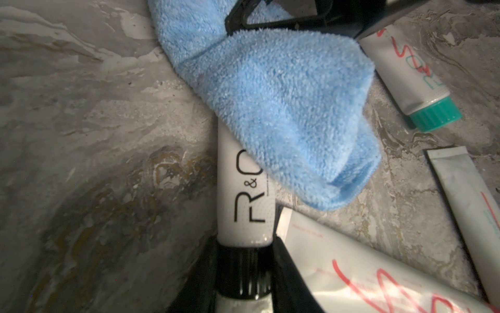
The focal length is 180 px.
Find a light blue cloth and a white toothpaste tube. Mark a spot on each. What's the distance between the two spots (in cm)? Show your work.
Light blue cloth: pixel (287, 108), depth ≈ 9.1 cm
White toothpaste tube: pixel (244, 195), depth ≈ 8.7 cm
Gap across the image ≈ 4.7 cm
Depth gap = 9.1 - 8.7 = 0.4 cm
Distance = √(gap across the image² + depth gap²) = √(4.7² + 0.4²) = 4.7 cm
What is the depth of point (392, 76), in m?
0.164
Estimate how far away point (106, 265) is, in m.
0.093
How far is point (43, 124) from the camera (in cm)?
10.1
